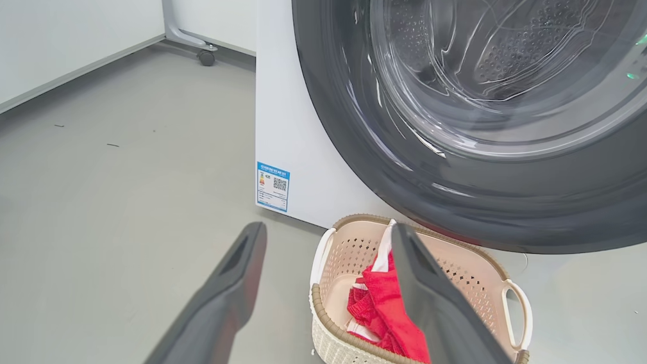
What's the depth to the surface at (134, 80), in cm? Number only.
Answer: 89.3
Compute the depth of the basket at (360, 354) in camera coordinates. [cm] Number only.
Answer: 35.3
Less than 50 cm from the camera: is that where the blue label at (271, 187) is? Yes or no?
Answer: no
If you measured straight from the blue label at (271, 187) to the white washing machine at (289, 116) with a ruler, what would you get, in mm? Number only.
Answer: 167
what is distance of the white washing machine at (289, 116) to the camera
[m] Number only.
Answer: 0.479
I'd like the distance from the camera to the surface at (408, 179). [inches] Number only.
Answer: 14.9
